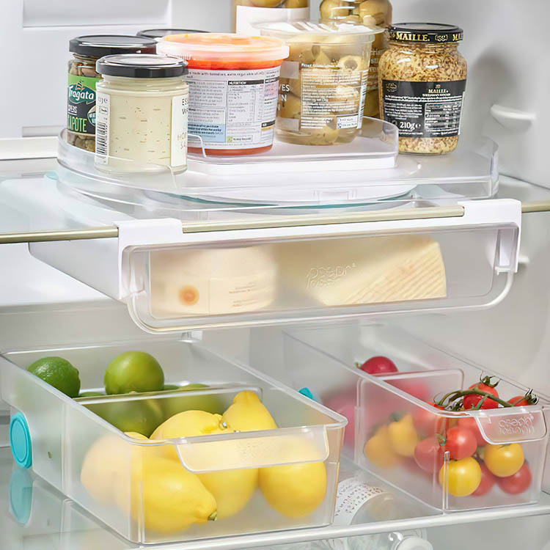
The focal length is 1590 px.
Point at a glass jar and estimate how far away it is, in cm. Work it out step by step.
Pixel: (424, 86)
Endpoints: (421, 23), (427, 153)
Span in the image = √((427 − 421)² + (153 − 23)²) = 130 px
Actual span ≈ 10.7 cm
Depth = focal length × actual span ÷ span in the image = 1590 × 10.7 ÷ 130 = 130.9 cm
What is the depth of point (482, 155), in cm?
131.8
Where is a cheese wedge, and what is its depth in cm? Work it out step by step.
Pixel: (364, 270)
Endpoints: (279, 268), (444, 270)
Span in the image = √((444 − 279)² + (270 − 268)²) = 165 px
Actual span ≈ 12.5 cm
Depth = focal length × actual span ÷ span in the image = 1590 × 12.5 ÷ 165 = 120.5 cm
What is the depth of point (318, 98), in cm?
126.2
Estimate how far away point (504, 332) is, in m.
1.377
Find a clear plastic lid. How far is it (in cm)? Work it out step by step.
Pixel: (223, 48)
Endpoints: (157, 45), (287, 49)
Span in the image = √((287 − 157)² + (49 − 45)²) = 130 px
Actual span ≈ 9.9 cm
Depth = focal length × actual span ÷ span in the image = 1590 × 9.9 ÷ 130 = 121.1 cm
